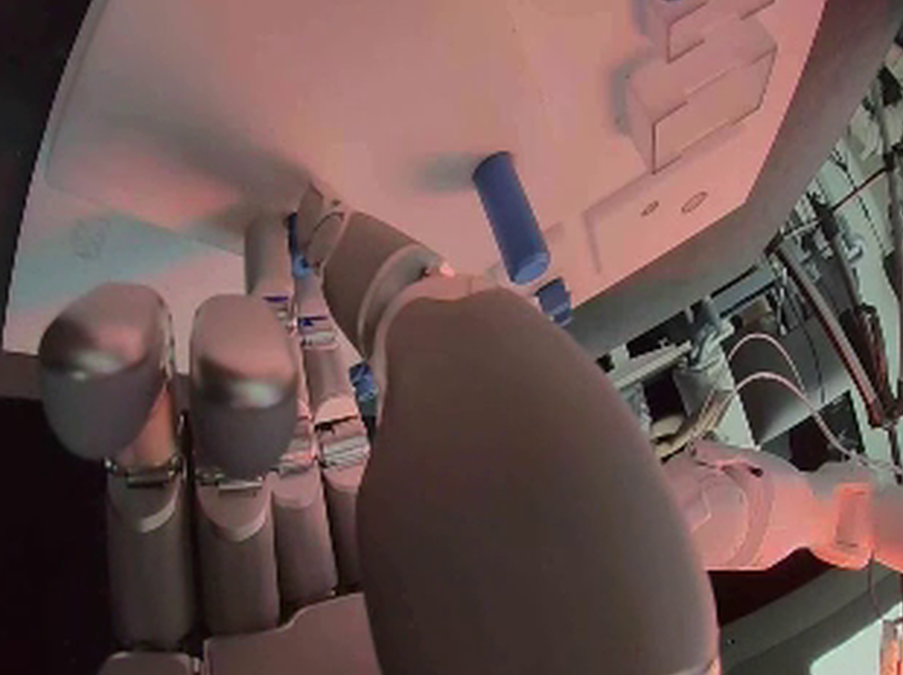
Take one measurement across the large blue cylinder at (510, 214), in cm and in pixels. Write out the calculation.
Real size ≈ 3.9 cm
Opposite edges: (490, 159), (533, 276)
Apparent size = sqrt((533 - 490)^2 + (276 - 159)^2) = 125 px
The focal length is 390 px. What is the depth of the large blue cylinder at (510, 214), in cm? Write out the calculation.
Depth = focal length * real size / apparent size = 390 * 3.9 / 125 = 12.2 cm
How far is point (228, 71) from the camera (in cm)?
8.1
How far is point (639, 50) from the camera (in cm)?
11.9
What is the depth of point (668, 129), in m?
0.132
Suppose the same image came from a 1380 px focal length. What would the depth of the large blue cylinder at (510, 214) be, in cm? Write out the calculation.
Depth = focal length * real size / apparent size = 1380 * 3.9 / 125 = 43.1 cm
